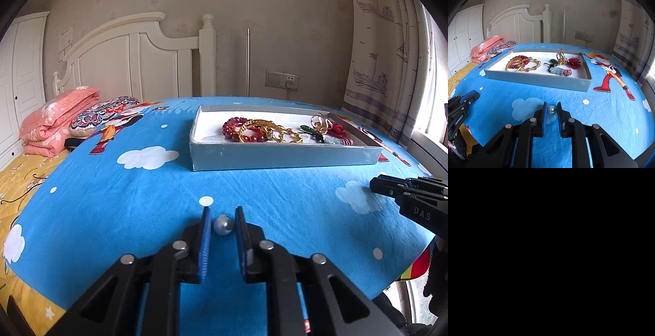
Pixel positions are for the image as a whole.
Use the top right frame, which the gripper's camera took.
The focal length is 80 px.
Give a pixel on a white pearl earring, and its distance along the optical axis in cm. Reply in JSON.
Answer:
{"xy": [552, 109], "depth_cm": 11.7}

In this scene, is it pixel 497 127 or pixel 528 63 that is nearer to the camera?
pixel 497 127

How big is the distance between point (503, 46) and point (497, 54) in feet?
1.170

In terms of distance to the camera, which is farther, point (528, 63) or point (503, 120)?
point (528, 63)

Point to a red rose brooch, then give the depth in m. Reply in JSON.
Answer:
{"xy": [574, 63], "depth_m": 0.217}

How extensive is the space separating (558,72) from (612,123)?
0.534 ft

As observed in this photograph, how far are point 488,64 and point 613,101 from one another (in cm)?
47.8

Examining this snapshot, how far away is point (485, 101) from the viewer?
0.433 ft

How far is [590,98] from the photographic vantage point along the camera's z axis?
146 millimetres

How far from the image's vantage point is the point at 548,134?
0.097 metres

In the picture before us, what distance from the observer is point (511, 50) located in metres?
0.296

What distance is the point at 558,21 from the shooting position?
630mm

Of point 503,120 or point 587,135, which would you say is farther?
point 503,120

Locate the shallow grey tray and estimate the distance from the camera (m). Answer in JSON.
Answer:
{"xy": [538, 80], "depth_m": 0.160}

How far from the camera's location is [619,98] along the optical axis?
0.459ft

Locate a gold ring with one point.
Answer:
(561, 59)

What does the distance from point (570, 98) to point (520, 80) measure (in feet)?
0.371

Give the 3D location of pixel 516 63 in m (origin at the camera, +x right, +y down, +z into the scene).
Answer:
(-0.126, -0.080, 0.255)

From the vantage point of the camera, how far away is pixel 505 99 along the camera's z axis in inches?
5.51

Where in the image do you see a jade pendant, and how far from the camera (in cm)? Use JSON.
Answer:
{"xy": [555, 70], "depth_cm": 19.5}

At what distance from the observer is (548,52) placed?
28.3 cm

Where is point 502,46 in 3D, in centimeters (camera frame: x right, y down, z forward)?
(-49.7, -38.4, 61.3)
